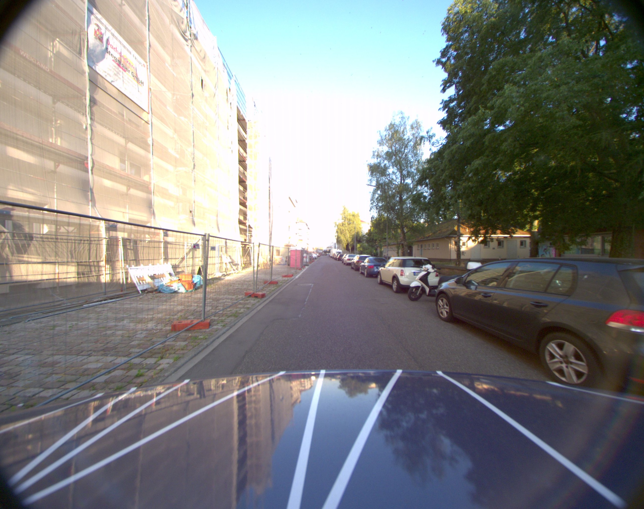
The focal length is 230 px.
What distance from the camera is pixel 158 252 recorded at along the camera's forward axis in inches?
474

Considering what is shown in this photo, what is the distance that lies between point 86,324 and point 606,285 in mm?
8967

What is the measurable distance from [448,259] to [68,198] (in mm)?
30663

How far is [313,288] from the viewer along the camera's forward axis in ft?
35.9

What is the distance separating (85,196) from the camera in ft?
27.5

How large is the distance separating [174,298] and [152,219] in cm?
581

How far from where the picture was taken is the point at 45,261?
283 inches

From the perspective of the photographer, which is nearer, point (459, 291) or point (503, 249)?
point (459, 291)

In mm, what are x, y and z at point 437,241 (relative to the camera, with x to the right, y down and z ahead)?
(15146, -2116, 30087)

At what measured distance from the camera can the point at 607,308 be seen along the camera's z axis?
2.26 meters

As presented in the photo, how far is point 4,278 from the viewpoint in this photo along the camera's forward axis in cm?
617

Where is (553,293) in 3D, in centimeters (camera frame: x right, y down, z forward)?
(286, 45, 280)

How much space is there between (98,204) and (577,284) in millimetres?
13497

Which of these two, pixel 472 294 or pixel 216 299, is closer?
pixel 472 294

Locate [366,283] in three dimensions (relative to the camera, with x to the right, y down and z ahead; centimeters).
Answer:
(237, 144, 1237)

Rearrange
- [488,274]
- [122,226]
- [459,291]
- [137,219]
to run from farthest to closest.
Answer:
[137,219]
[122,226]
[459,291]
[488,274]

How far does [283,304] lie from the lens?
25.4 feet

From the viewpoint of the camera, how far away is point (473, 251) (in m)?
26.5

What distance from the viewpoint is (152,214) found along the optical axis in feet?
38.1

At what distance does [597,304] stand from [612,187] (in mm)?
9286

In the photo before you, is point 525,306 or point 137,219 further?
point 137,219

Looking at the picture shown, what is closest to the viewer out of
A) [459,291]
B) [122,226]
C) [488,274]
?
[488,274]

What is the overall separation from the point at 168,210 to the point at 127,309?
7814 mm
